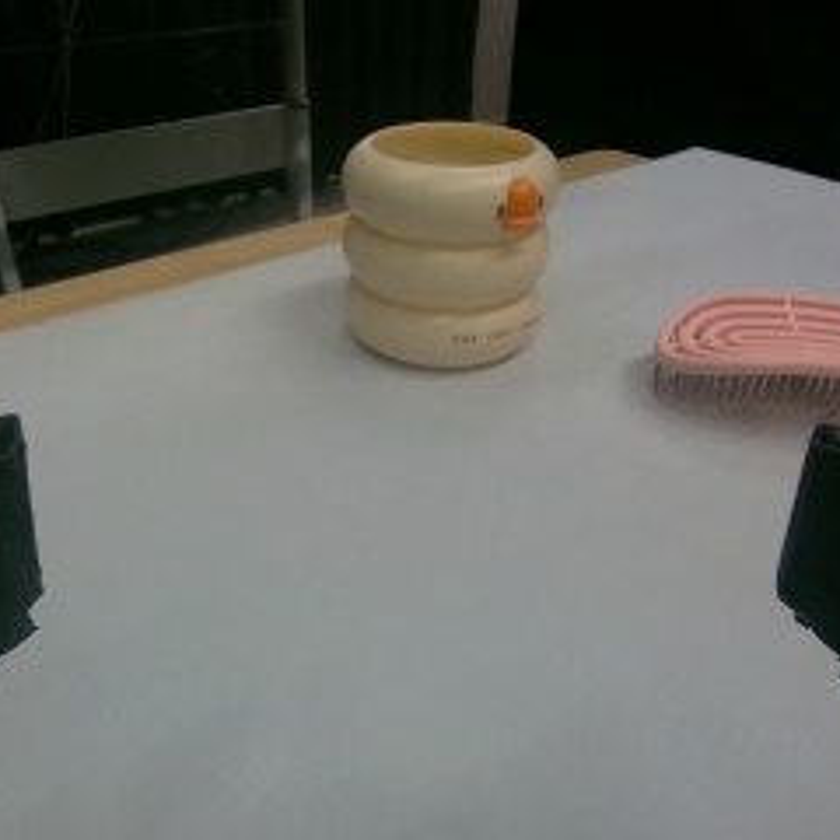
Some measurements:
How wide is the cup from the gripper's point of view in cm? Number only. 9.6
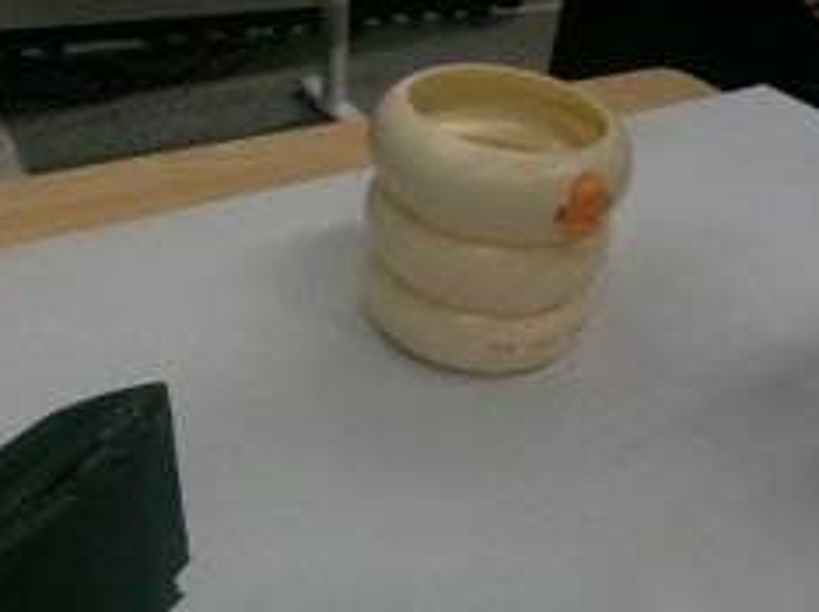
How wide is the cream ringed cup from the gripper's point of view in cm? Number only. 9.5
